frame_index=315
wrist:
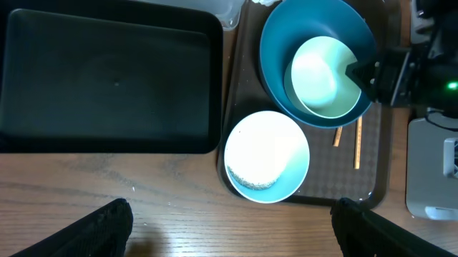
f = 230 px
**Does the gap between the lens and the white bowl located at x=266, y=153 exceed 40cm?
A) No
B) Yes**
A)

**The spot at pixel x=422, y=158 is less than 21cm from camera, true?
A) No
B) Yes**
A)

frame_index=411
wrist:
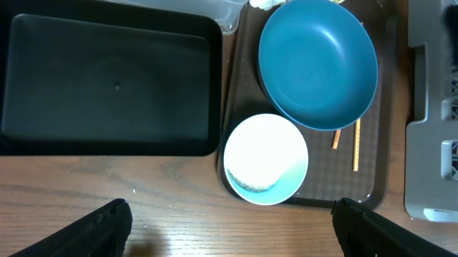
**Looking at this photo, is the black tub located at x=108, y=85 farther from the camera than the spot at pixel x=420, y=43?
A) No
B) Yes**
A)

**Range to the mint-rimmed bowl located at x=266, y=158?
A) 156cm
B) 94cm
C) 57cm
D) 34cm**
D)

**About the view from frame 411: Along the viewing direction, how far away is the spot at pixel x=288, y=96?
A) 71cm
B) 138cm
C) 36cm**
C)

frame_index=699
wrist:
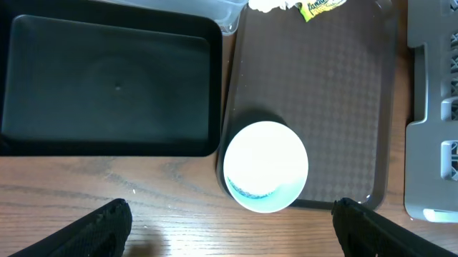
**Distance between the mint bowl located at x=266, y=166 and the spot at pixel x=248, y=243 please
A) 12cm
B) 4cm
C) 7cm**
A)

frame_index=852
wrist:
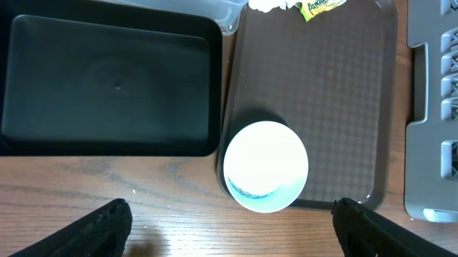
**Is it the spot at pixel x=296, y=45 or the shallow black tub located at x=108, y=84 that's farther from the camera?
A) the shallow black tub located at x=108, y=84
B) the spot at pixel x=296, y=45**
B)

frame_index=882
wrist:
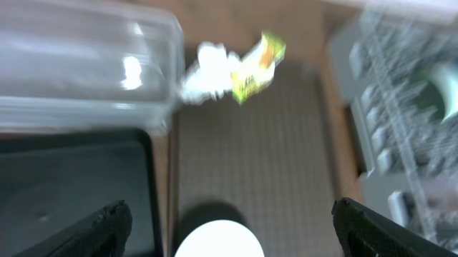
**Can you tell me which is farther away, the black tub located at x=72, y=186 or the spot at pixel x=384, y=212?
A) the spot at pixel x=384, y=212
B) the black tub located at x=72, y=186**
A)

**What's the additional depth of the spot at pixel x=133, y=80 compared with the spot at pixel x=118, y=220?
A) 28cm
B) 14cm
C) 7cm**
A)

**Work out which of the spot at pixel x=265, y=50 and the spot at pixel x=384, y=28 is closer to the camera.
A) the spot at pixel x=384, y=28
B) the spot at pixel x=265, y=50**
B)

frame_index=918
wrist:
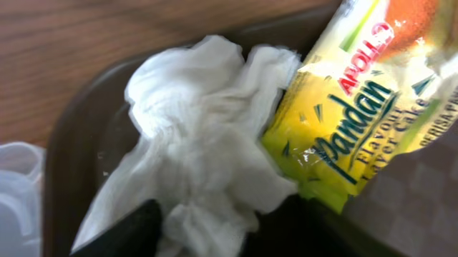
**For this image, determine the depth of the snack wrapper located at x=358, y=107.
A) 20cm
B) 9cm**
B)

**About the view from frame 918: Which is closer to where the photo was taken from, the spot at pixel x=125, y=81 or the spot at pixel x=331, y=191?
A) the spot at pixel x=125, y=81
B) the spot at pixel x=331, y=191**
B)

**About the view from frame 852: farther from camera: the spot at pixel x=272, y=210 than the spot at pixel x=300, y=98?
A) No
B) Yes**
A)

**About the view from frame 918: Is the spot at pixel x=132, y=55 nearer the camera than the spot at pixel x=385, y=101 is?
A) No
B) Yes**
A)

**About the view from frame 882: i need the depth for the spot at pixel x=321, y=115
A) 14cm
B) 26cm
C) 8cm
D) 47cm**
D)

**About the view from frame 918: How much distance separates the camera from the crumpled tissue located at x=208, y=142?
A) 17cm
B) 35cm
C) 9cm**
C)

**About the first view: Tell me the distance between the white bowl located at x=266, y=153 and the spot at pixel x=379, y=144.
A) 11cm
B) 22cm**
B)

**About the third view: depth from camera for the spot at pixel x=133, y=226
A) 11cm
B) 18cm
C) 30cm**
C)

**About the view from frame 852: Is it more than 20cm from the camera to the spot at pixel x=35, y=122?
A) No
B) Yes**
B)

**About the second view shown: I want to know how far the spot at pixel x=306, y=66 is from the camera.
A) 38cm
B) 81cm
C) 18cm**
A)

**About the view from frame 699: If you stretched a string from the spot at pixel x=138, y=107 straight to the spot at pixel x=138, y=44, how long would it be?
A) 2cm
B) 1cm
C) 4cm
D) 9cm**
D)

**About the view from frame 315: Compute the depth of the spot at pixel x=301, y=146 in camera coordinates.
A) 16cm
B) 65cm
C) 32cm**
C)

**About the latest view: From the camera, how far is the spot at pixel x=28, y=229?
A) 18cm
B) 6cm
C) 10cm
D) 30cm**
C)

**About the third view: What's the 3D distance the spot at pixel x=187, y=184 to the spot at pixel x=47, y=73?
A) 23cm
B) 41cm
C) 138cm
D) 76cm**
A)

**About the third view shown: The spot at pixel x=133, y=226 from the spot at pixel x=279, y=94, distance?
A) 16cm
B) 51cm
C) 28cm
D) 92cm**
C)

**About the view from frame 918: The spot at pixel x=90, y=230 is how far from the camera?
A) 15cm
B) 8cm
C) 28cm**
B)

